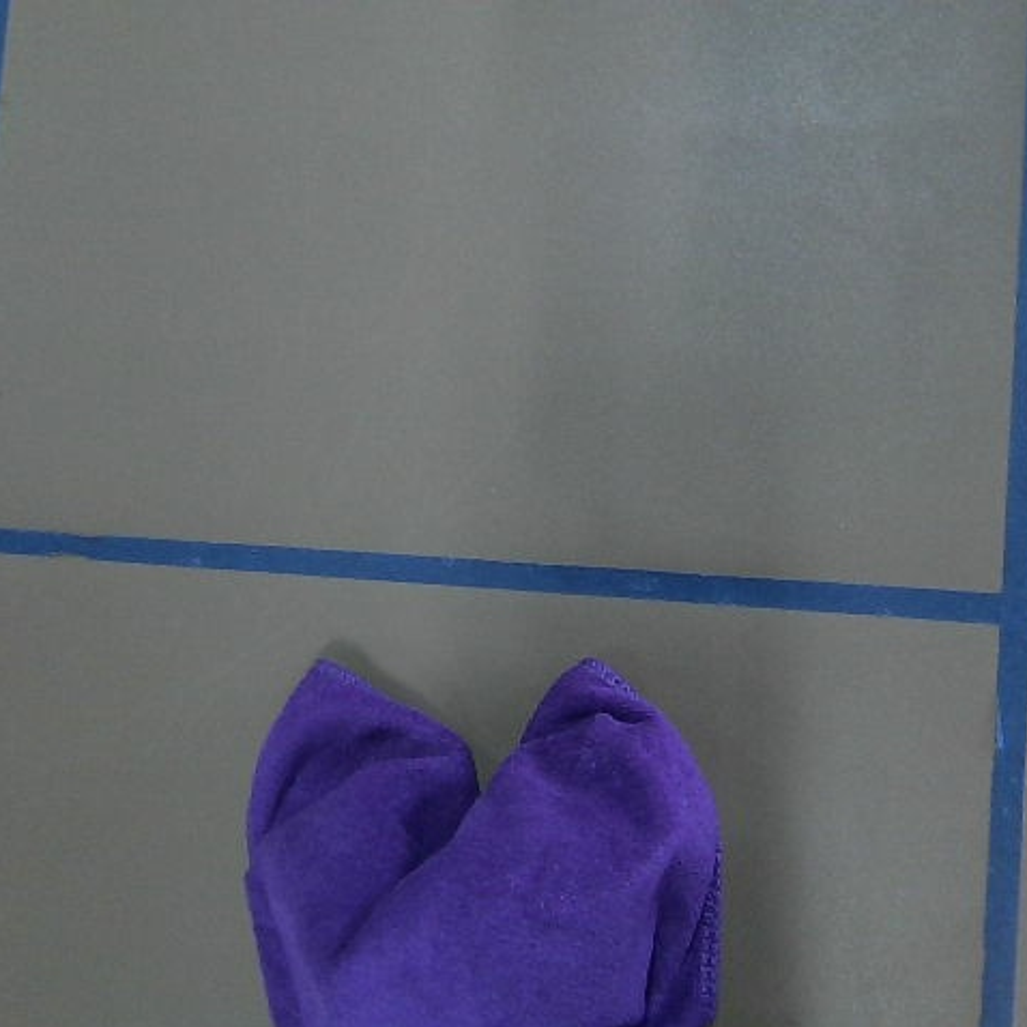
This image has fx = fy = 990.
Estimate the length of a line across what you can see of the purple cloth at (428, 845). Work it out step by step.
Real span ≈ 15.5 cm
Opposite edges: (250, 845), (718, 845)
Span in pixels = 718 - 250 = 468 px
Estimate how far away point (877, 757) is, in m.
0.328
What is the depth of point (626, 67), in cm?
35.5
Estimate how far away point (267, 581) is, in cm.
36.9
